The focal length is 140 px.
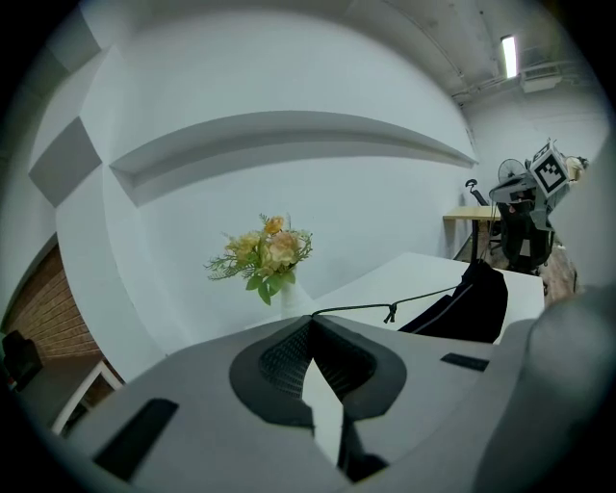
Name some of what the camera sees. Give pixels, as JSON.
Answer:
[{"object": "small knot", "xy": [391, 313]}]

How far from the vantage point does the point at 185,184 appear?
0.464 meters

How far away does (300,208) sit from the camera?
658 mm

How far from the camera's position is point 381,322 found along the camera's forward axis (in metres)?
0.330

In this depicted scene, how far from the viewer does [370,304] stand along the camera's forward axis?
411mm

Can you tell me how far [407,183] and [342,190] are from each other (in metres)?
0.647

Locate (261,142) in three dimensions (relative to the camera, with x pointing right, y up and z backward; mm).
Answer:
(-216, 467, -558)

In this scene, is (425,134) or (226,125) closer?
(226,125)

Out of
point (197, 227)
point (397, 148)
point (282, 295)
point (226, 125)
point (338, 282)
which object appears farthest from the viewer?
point (397, 148)

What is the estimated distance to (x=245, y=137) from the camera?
0.528 meters

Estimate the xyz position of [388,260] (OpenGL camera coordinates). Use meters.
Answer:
(0.537, -0.103, -0.915)

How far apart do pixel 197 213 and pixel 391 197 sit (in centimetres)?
109.0

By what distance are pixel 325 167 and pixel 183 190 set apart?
26.05 inches

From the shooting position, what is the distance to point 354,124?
2.074 ft

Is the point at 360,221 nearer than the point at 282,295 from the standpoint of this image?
No

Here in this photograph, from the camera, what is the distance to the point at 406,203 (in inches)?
37.51

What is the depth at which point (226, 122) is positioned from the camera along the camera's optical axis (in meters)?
0.391

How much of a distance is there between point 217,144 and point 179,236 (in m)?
0.417
